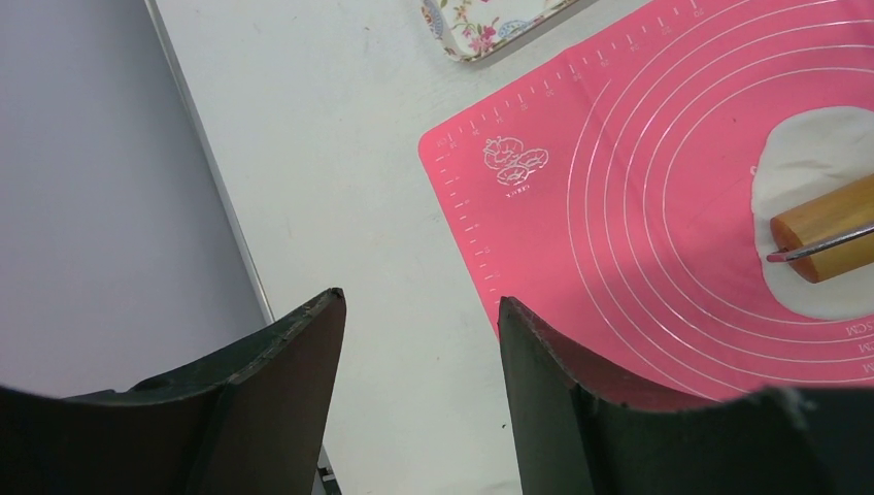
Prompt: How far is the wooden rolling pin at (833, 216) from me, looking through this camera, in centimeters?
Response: 22.8

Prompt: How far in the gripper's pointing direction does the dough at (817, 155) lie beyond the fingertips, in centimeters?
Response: 12.4

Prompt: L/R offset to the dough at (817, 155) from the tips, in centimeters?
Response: 22.3 to the right

